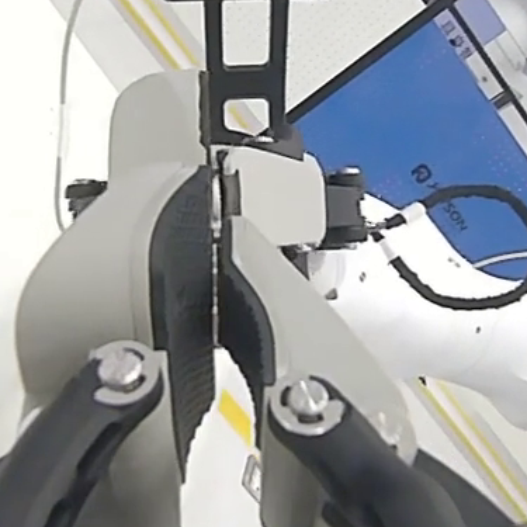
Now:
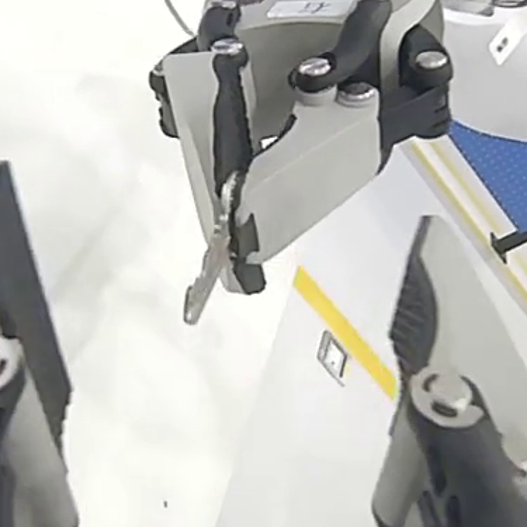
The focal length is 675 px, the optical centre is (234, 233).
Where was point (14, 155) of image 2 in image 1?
out of view
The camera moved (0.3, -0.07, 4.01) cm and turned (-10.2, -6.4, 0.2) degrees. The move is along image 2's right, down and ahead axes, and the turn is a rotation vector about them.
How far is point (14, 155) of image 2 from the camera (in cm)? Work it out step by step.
Same point in image 1: out of view, so can't triangulate
Depth ~ 35.7 cm
